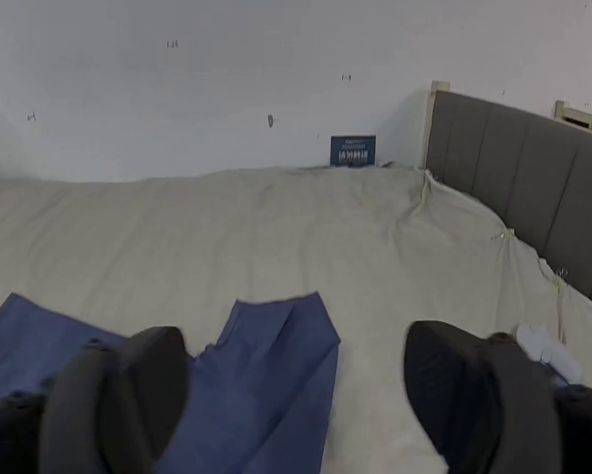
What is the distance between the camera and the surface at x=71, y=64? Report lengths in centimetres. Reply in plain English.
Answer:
Roughly 84.0 cm from the viewpoint.
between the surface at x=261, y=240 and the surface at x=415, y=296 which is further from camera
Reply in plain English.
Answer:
The surface at x=261, y=240 is the more distant one.
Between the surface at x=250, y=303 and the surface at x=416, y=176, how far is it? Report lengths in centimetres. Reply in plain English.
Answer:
74.7 cm or so.
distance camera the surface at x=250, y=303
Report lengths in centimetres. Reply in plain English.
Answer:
About 50.1 cm.
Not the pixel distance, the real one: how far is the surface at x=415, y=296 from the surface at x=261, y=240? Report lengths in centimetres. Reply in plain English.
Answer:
roughly 34.3 cm
